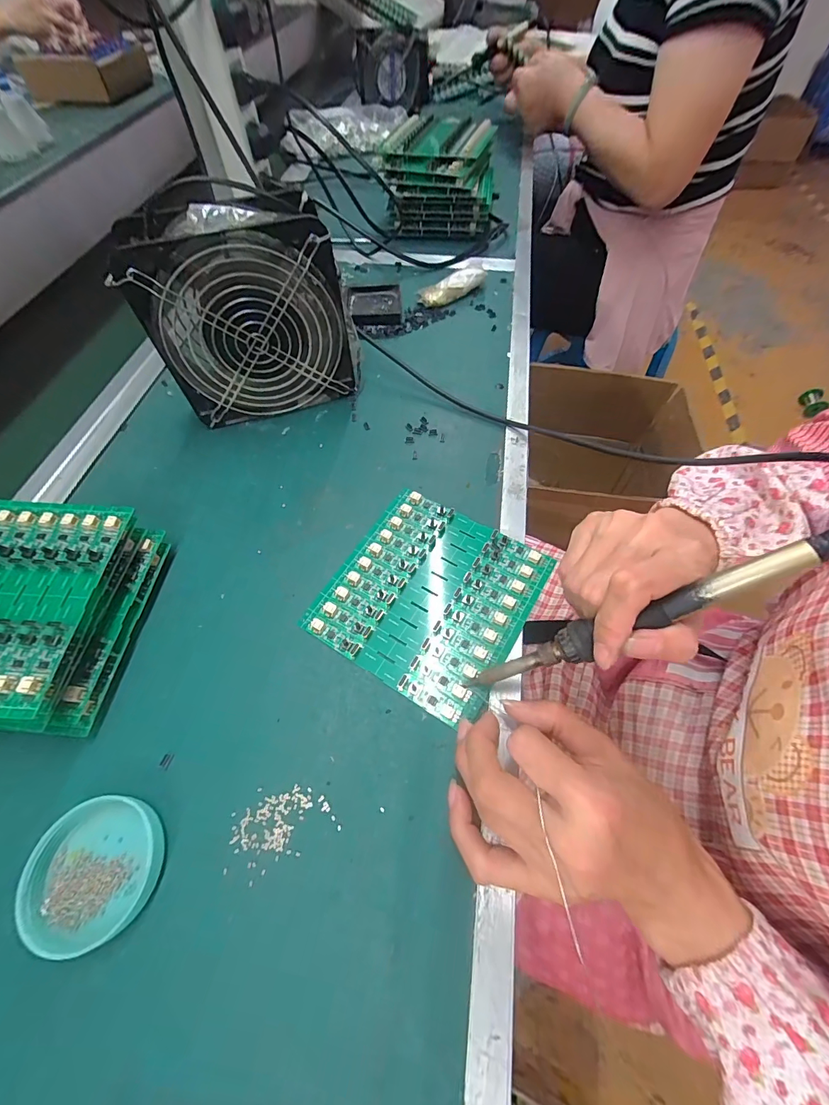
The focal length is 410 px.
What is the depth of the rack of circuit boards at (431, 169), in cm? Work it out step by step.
Opposite edges: (433, 115), (433, 239)
Physical size ≈ 17.0 cm
Size in the image = 239 − 115 = 124 px
Depth = focal length × physical size ÷ size in the image = 410 × 17.0 ÷ 124 = 56.2 cm
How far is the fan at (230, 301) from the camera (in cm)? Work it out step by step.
Opposite edges: (105, 284), (341, 284)
Physical size ≈ 20.2 cm
Size in the image = 341 − 105 = 236 px
Depth = focal length × physical size ÷ size in the image = 410 × 20.2 ÷ 236 = 35.1 cm
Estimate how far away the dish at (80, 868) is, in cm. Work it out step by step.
Opposite edges: (22, 945), (156, 812)
Physical size ≈ 9.9 cm
Size in the image = √((156 − 22)² + (945 − 812)²) = 189 px
Depth = focal length × physical size ÷ size in the image = 410 × 9.9 ÷ 189 = 21.5 cm
